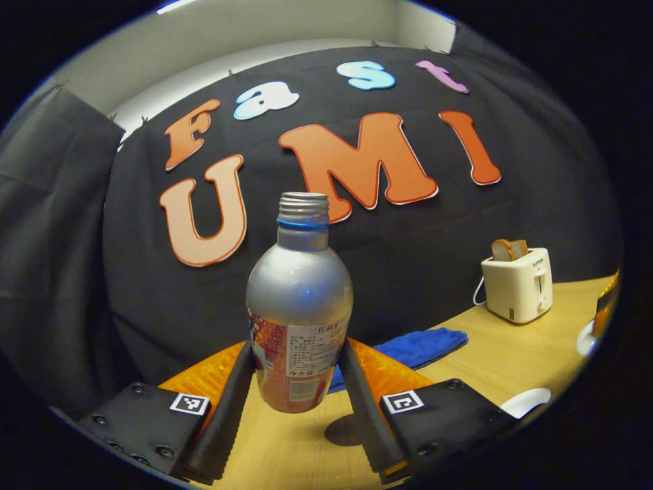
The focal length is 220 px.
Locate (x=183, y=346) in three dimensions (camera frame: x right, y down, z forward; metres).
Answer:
(-0.378, 0.318, 0.438)

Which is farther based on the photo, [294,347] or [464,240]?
[464,240]

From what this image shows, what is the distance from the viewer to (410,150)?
1.710 ft

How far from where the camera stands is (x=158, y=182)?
53.5 centimetres

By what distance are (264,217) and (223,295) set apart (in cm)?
23.4

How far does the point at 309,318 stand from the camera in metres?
0.094

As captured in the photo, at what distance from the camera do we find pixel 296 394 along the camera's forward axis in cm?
11.0

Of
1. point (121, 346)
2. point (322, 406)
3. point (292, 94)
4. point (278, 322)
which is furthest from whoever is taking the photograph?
point (292, 94)

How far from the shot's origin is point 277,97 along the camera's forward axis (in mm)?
580

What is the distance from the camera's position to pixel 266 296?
0.313 feet

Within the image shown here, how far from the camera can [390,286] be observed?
49.2 cm

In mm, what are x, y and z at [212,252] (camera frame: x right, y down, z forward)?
(-275, 19, 477)

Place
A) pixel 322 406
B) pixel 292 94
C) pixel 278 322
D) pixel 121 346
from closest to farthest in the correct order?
pixel 278 322 → pixel 322 406 → pixel 121 346 → pixel 292 94

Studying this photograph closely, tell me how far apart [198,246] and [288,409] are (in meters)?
0.491

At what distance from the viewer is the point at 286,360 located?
0.101 meters

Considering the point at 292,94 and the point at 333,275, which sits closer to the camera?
the point at 333,275

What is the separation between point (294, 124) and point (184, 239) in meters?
0.481

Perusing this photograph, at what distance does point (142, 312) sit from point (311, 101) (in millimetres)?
901

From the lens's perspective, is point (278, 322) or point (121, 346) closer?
point (278, 322)

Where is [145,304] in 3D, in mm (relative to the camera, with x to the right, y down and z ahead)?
(-501, 193, 432)

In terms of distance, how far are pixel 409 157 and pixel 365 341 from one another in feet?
1.793

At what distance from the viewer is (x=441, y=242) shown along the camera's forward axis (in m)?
0.516

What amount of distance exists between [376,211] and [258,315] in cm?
44.4
